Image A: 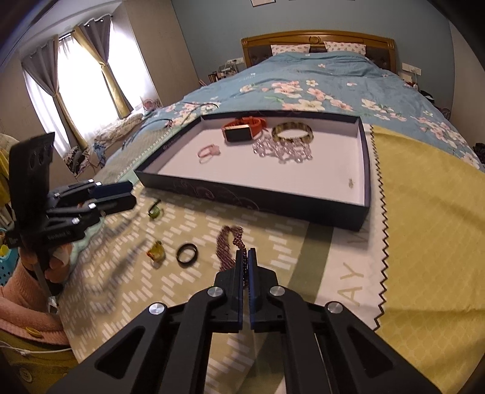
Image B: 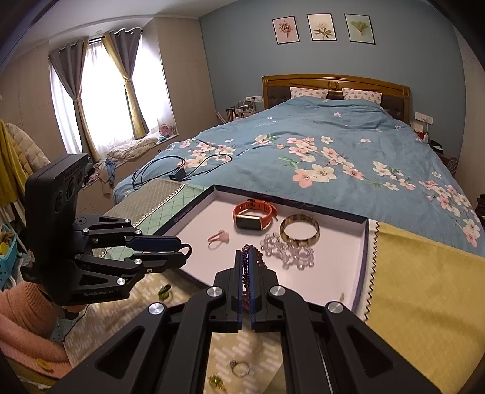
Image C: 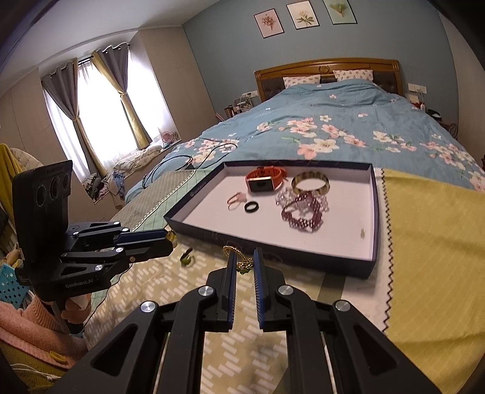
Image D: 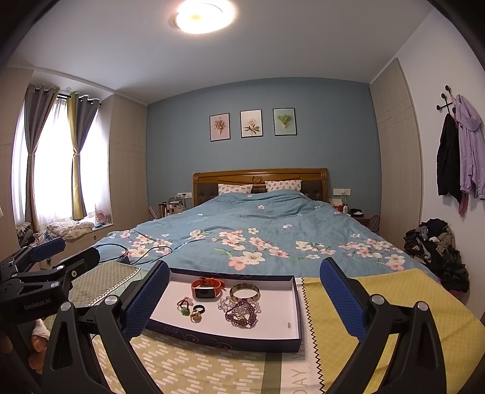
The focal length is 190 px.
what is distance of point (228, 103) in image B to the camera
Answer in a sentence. The depth of point (228, 103) in image B is 2.529 meters.
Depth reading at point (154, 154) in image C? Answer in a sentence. The z-distance from the camera to point (154, 154) in image C is 2.100 meters.
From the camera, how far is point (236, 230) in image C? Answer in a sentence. Point (236, 230) in image C has a depth from the camera of 0.258 meters.
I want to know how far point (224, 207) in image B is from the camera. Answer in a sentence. The picture puts point (224, 207) in image B at a depth of 0.359 meters.
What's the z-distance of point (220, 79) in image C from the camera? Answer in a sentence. From where the picture was taken, point (220, 79) in image C is about 2.285 meters away.
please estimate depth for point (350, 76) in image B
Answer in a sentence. Seen from the camera, point (350, 76) in image B lies at a depth of 1.359 meters.
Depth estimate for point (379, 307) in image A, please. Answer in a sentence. The range from the camera to point (379, 307) in image A is 0.091 meters.
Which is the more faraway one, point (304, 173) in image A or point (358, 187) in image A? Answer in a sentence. Of point (304, 173) in image A and point (358, 187) in image A, the one farther from the camera is point (304, 173) in image A.
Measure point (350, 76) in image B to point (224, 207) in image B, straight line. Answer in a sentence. The actual distance between point (350, 76) in image B and point (224, 207) in image B is close to 2.106 meters.
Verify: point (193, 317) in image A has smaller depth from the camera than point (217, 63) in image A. Yes.
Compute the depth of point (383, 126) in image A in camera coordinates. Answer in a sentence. From the lens, point (383, 126) in image A is about 0.369 meters away.
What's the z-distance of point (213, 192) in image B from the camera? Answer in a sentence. Along the camera's viewing axis, point (213, 192) in image B is 0.379 meters out.
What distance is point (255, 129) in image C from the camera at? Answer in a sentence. Along the camera's viewing axis, point (255, 129) in image C is 0.956 meters out.
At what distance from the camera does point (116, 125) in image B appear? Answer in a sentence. From the look of it, point (116, 125) in image B is 1.849 meters from the camera.
